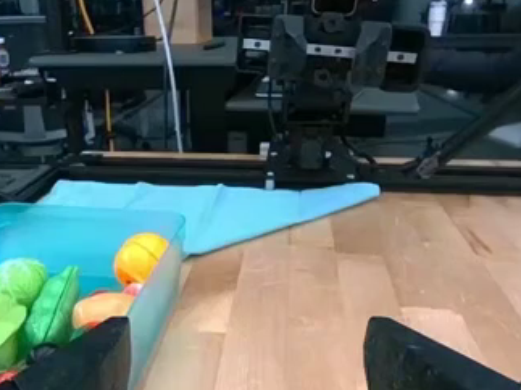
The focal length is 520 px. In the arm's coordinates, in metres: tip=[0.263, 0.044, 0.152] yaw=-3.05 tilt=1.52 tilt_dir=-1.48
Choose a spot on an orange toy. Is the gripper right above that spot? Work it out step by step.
Orange toy: at (142, 250)
Going straight down, the gripper lands: below the picture
Gap right in the picture ≈ -0.063 m
Gap up in the picture ≈ 0.305 m
Picture right, in the arm's axes = (cos(yaw), sin(yaw)) = (cos(-3.05), sin(-3.05)) = (-0.996, -0.091)
Picture up, in the arm's axes = (-sin(yaw), cos(yaw)) = (0.091, -0.996)
Move = gap right × picture right + gap up × picture up = -0.063 × (-0.996, -0.091) + 0.305 × (0.091, -0.996) = (0.091, -0.298) m
New position = tip + move = (0.263, 0.044) + (0.091, -0.298) = (0.354, -0.254) m
Distance to move = √(0.091² + (-0.298)²) = 0.312 m
Lined up (within 0.02 m)? 0.312 ≥ 0.02, so no
